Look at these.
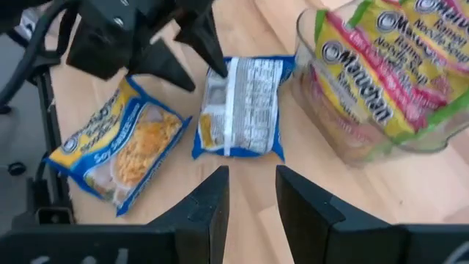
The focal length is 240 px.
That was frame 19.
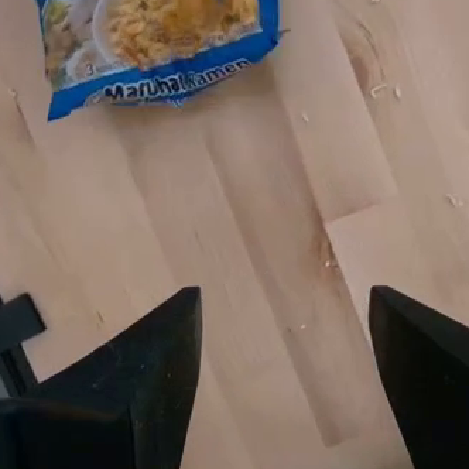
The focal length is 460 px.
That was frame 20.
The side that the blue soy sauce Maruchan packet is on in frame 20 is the left.
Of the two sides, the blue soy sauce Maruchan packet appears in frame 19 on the left.
